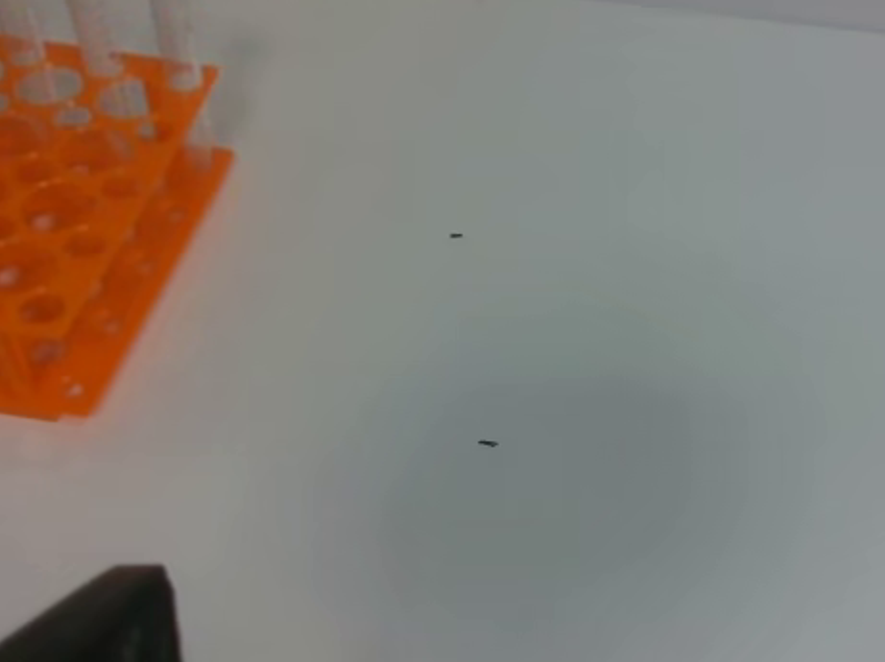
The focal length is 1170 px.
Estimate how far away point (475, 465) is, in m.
0.47
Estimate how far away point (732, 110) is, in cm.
64.4
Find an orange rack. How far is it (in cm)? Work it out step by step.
Position in the image: (87, 200)
Opposite edges: (98, 81), (98, 403)
Span in pixels = 403 - 81 = 322 px
Real span ≈ 14.1 cm
Depth = focal length × real span / span in pixels = 1170 × 14.1 / 322 = 51.2 cm
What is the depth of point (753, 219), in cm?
58.4
